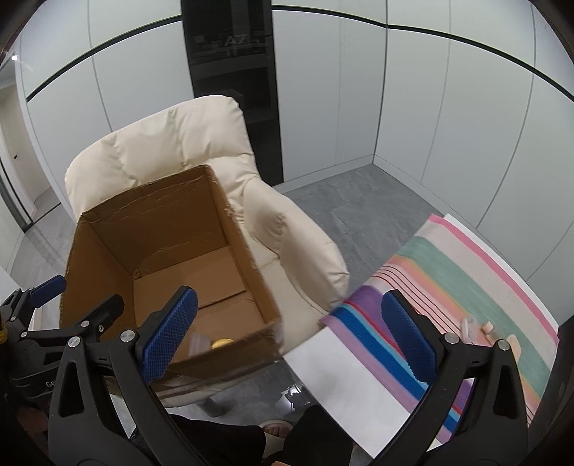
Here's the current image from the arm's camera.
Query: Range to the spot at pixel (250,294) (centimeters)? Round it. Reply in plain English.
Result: From where the picture was taken, the spot at pixel (250,294) is about 42 cm away.
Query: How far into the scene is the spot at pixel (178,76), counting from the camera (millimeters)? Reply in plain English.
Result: Relative to the camera, the spot at pixel (178,76) sits at a depth of 642 mm.
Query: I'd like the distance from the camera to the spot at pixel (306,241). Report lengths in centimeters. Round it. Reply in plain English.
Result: The estimated depth of the spot at pixel (306,241) from the camera is 38 cm.
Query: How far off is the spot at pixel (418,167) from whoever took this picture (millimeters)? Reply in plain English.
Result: The range from the camera to the spot at pixel (418,167) is 1183 mm.
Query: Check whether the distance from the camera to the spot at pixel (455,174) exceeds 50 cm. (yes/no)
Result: Yes.
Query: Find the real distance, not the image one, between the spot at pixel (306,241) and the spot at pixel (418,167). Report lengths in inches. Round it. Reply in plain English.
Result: The spot at pixel (418,167) lies at a distance from the spot at pixel (306,241) of about 47 in.
